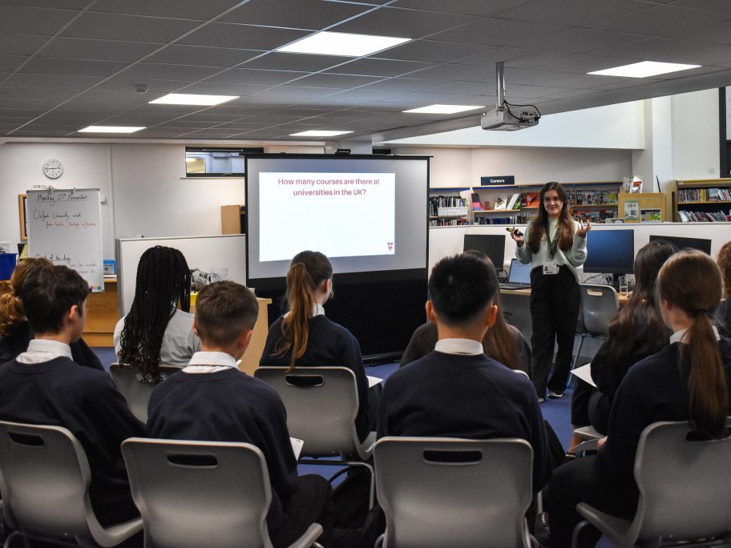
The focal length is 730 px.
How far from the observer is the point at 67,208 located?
25.2 feet

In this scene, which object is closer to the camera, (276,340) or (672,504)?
(672,504)

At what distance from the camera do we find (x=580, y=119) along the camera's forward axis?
12.8 meters

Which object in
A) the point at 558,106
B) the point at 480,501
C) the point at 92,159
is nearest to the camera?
the point at 480,501

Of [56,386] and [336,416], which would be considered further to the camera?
[336,416]

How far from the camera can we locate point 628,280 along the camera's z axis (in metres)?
5.99

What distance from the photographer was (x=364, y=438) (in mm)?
3078

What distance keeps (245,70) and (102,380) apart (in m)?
4.13

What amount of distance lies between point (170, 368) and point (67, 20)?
7.46ft

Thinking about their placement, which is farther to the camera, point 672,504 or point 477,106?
point 477,106

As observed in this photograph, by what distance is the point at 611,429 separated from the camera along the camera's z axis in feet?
6.64

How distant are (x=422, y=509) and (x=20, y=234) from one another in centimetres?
997

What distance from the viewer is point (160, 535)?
1940 mm

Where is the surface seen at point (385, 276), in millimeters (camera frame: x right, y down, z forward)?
(184, 19, 6842)

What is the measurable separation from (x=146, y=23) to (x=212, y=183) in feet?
25.6

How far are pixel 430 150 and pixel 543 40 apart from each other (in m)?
8.43

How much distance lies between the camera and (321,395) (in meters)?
2.87

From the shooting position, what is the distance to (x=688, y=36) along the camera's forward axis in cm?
491

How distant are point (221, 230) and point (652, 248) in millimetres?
9810

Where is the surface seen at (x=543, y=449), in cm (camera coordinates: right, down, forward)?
(46, 46, 191)

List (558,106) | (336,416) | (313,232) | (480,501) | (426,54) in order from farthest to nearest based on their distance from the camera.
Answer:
(558,106) > (313,232) > (426,54) > (336,416) > (480,501)

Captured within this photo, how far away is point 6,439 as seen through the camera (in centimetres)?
204

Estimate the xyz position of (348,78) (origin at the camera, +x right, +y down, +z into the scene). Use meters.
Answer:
(-0.15, -1.65, 6.16)
